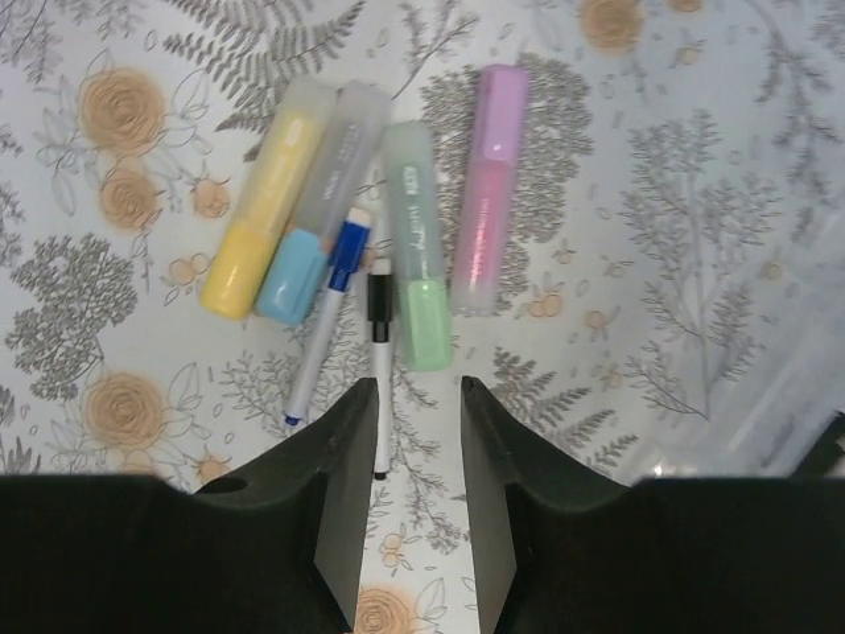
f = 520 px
1. Estimate the physical length of the green highlighter at (405, 145) from the picture. (in centimeters) No need to be exact. Format: JSON
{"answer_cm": 12}
2. The pink highlighter at (503, 85): how wide in centimeters? No need to be exact. Format: JSON
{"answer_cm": 2}
3. Jaw opening for the orange-capped highlighter at (292, 141) in centimeters? No need to be exact. Format: JSON
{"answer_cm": 2}
4. So how long's the orange-capped highlighter at (292, 141) in centimeters? No need to be exact. Format: JSON
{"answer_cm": 12}
5. How long is the pink highlighter at (503, 85) in centimeters? No need to be exact. Format: JSON
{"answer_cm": 12}
6. More than 1cm wide: is that true of the green highlighter at (405, 145)? Format: JSON
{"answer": true}
